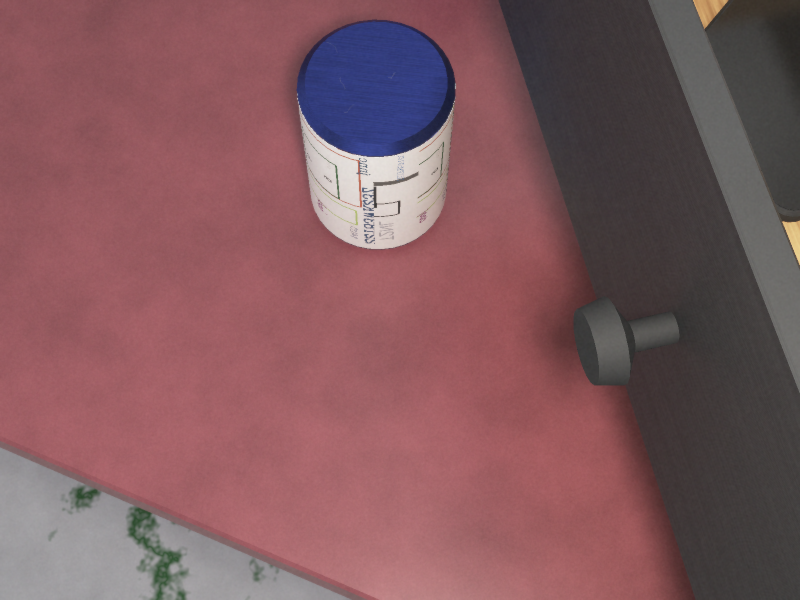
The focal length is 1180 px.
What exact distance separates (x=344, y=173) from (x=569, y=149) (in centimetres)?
15.0

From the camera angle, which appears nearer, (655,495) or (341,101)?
(341,101)

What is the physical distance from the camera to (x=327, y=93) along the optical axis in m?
0.540

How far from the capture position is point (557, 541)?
574 mm

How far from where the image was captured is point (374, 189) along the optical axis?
56.3cm

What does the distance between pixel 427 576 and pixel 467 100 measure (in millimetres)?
267

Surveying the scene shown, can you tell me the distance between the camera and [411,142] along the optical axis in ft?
1.750

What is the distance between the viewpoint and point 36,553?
143.8cm

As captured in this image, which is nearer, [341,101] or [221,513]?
[341,101]

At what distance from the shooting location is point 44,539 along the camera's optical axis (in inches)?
56.87

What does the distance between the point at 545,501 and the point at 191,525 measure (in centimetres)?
17.6

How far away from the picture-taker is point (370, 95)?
1.772ft

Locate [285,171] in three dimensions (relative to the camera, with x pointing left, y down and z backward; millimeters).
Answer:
(63, -71, -649)

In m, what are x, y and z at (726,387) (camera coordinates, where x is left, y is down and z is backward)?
(-0.091, 0.024, -0.327)

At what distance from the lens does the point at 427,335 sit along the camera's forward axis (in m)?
0.613

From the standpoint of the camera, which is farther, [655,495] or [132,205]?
[132,205]

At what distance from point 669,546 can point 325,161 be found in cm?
25.0

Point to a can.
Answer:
(377, 131)
